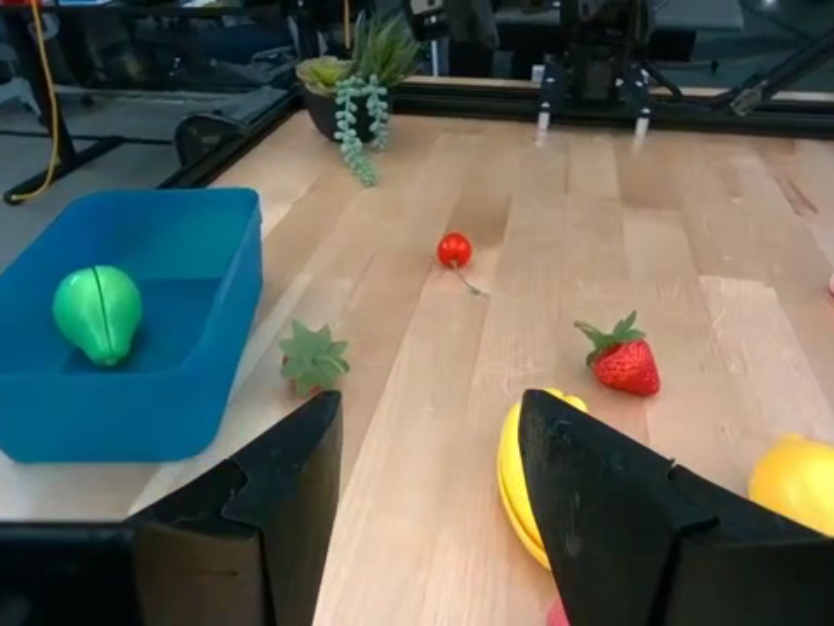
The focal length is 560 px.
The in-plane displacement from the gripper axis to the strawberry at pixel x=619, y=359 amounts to 11.5 cm right and 6.8 cm down.
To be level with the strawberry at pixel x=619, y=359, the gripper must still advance 17.9 cm.
